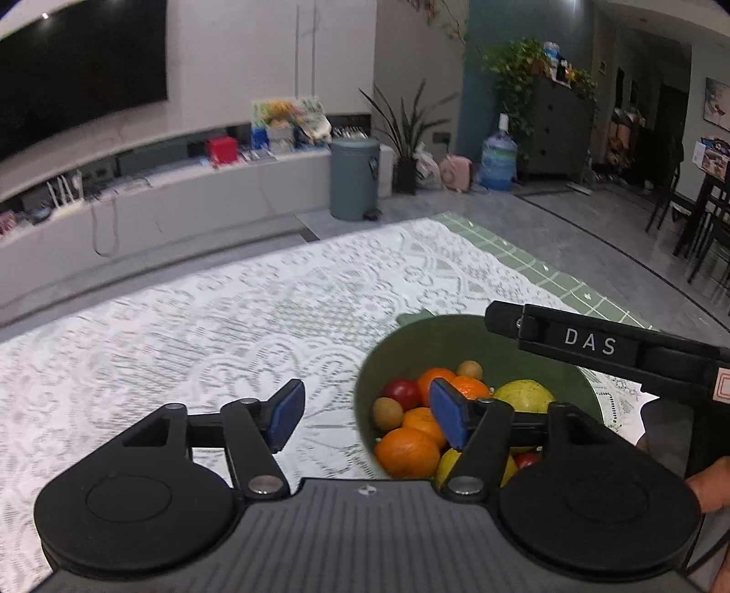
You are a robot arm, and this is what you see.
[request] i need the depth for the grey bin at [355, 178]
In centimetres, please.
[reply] 157.2 centimetres
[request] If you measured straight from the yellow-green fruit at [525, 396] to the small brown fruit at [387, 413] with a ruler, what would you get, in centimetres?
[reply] 11.6 centimetres
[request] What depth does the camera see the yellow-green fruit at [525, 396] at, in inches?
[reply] 10.0 inches
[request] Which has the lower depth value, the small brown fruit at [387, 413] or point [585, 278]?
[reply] the small brown fruit at [387, 413]
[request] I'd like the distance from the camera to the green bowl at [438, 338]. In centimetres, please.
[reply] 30.9 centimetres
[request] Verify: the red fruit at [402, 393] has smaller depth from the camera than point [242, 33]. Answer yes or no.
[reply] yes
